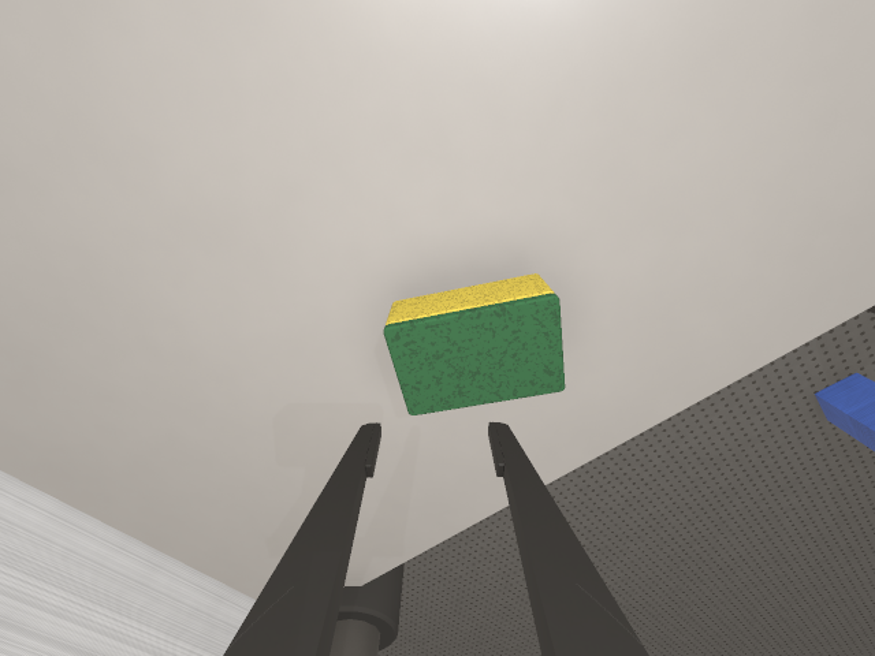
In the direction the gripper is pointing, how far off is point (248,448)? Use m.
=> 0.113 metres forward.
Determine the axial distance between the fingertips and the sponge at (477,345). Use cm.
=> Still 6.7 centimetres.
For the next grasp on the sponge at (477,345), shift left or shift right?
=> Going by the photo, right.
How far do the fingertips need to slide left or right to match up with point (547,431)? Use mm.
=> That's 84 millimetres right.
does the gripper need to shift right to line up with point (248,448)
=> no
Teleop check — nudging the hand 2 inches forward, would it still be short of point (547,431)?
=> yes
